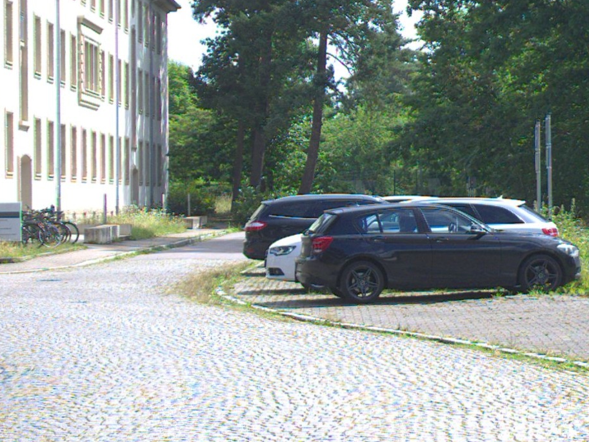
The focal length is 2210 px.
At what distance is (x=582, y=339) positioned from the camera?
2449 centimetres

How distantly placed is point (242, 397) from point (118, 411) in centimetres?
116

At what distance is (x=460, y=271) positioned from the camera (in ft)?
107

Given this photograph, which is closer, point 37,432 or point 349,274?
point 37,432

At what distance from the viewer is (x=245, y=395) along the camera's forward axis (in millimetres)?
17060

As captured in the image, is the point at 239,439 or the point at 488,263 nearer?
the point at 239,439

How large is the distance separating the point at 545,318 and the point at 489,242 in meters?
3.93

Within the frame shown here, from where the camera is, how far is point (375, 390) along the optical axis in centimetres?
1739

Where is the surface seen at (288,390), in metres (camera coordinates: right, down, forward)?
(-0.05, 1.33, 17.45)

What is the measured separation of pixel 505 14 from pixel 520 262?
4767cm

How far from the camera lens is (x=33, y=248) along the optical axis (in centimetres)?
5379

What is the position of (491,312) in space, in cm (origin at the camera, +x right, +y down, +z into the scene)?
(270, 125, 3016)

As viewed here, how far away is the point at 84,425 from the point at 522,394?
12.9 ft

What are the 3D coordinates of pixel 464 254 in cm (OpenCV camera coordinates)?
(250, 49, 3250)

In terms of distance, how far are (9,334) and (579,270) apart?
415 inches

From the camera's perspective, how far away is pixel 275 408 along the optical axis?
52.3ft

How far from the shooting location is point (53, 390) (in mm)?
17843

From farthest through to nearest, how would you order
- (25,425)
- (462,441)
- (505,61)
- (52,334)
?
(505,61)
(52,334)
(25,425)
(462,441)

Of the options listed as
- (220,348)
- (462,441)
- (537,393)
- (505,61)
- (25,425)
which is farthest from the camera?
(505,61)

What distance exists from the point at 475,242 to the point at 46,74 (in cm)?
4407

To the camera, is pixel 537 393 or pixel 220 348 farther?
pixel 220 348

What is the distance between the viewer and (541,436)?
14217mm

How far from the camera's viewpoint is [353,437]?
14.1 meters
